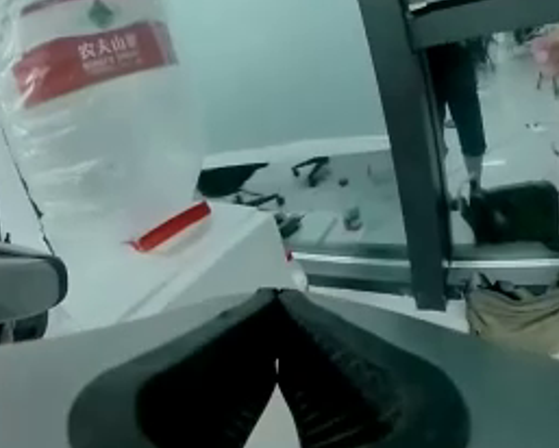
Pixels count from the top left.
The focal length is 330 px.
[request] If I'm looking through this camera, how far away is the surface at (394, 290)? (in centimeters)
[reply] 89.0
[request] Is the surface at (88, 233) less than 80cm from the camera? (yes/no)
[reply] Yes
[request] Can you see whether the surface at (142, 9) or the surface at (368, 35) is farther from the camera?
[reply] surface at (368, 35)
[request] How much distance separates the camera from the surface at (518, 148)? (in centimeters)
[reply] 74.9
